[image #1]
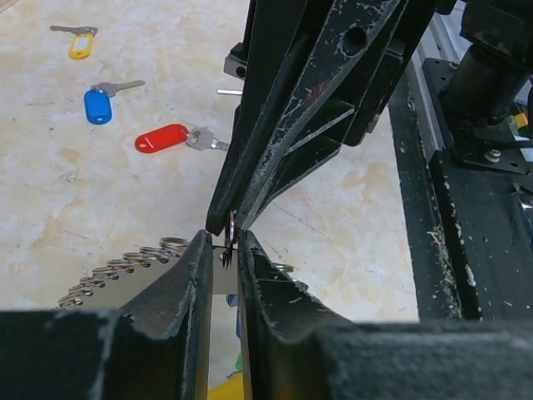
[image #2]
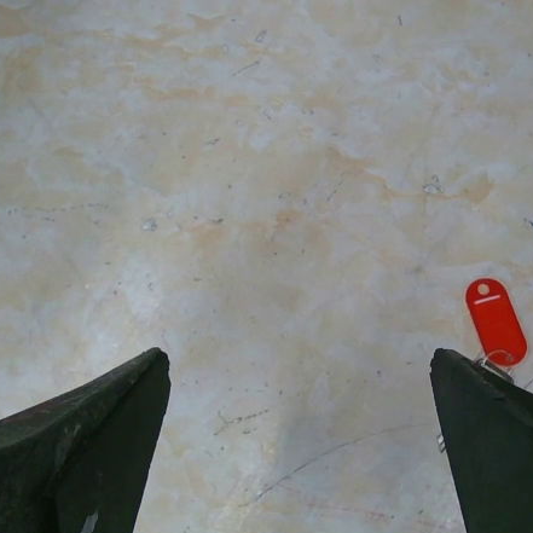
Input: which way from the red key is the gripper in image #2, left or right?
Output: left
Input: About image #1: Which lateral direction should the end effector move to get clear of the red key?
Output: right
